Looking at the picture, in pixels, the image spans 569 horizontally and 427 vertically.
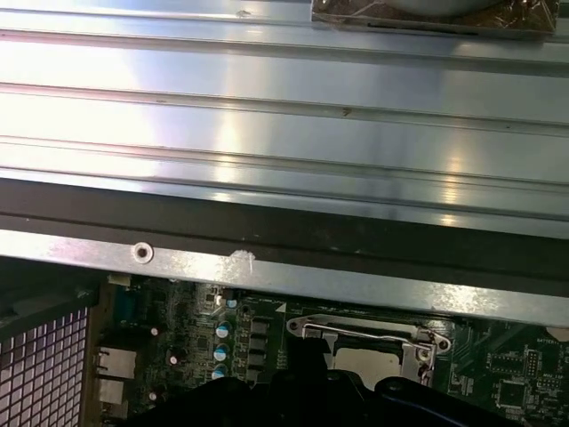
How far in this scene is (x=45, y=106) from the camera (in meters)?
0.270

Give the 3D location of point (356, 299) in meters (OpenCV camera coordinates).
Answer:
(0.016, 0.018, 0.077)

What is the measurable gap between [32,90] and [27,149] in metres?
0.046

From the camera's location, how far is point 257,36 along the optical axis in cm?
25.5

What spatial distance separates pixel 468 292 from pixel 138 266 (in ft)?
0.240

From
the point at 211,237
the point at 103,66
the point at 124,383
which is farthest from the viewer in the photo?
the point at 103,66

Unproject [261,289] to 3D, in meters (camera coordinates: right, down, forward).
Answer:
(-0.005, 0.016, 0.079)

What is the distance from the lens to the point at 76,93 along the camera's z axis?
26.6cm

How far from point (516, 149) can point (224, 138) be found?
20.8cm

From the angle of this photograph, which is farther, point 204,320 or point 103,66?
point 103,66

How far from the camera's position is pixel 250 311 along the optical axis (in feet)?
0.762

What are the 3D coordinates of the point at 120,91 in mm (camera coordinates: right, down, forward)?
(-122, -96, 263)

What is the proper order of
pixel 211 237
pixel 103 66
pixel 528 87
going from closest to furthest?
pixel 211 237 < pixel 528 87 < pixel 103 66

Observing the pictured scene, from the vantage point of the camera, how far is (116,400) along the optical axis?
211 mm

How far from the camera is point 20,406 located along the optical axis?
6.25 inches

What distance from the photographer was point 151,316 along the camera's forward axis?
9.36 inches

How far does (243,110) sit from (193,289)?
13.2cm

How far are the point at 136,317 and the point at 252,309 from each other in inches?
3.12

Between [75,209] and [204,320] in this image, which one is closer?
[75,209]

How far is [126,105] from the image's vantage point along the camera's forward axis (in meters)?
0.264

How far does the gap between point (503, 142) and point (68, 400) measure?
318mm

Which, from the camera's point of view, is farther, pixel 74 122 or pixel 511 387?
pixel 74 122

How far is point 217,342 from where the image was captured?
23.4 centimetres
